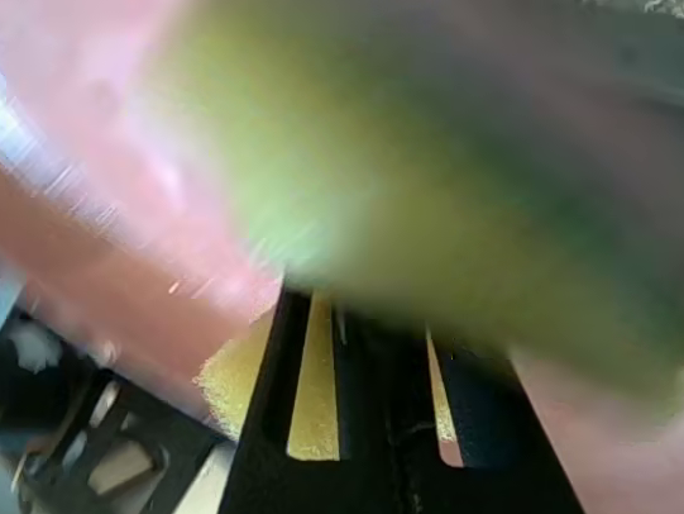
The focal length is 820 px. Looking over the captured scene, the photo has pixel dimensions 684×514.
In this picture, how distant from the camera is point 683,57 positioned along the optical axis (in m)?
0.52

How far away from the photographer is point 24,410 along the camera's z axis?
0.58m

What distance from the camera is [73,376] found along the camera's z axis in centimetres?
62.6

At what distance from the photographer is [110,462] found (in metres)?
0.62

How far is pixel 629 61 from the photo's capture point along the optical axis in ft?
1.77

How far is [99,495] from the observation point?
0.61 meters
